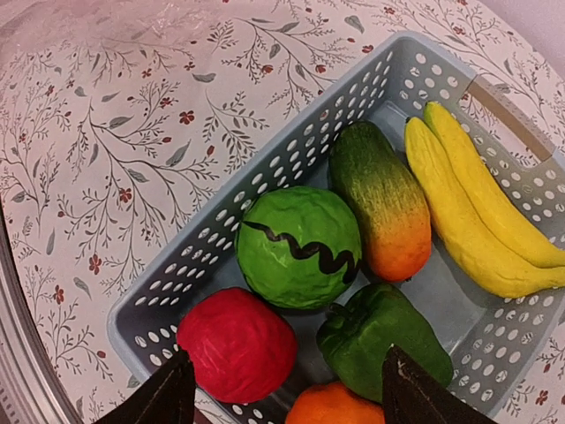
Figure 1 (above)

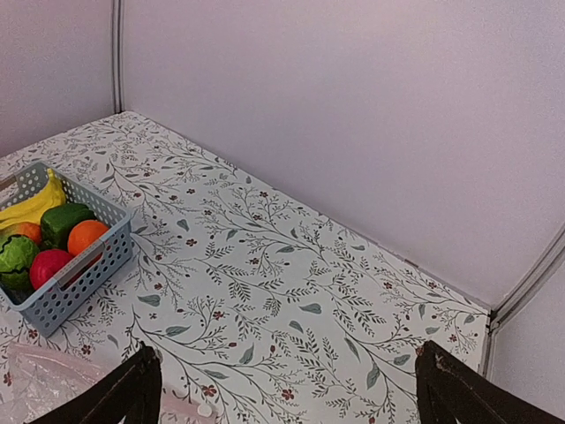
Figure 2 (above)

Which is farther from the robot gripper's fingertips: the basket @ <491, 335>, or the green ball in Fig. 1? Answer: the basket
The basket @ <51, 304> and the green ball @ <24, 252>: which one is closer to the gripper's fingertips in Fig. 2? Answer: the basket
